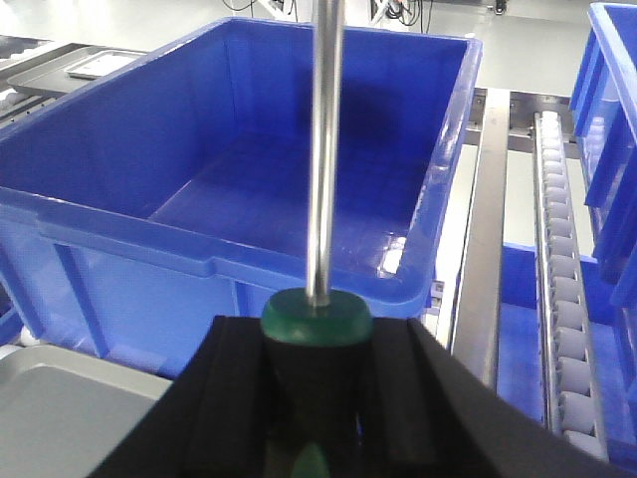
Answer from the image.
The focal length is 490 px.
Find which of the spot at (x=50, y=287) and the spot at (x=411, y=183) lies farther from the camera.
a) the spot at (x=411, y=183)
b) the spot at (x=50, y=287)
a)
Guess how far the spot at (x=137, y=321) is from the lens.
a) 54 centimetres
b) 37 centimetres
b)
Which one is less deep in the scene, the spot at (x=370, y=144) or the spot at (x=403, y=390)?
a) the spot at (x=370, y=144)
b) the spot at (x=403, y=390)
b)
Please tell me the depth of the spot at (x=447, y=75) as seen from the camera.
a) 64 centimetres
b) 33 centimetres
a)
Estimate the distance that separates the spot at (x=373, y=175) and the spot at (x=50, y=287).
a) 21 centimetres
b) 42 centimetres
b)
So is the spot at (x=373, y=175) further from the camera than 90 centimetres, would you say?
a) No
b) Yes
a)
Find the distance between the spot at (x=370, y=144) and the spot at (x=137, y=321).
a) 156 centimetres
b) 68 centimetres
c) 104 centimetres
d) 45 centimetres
d)
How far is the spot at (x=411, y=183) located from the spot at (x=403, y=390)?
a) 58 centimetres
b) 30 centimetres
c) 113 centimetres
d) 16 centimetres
a)
